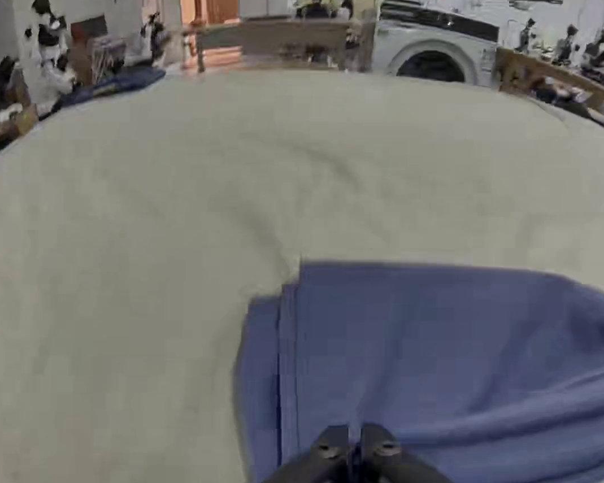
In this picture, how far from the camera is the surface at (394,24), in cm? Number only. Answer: 117
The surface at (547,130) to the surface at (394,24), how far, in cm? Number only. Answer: 91
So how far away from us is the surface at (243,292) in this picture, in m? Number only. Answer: 0.21
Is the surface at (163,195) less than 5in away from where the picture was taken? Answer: nope
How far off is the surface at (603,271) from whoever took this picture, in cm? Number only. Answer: 22
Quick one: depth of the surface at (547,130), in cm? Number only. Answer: 59
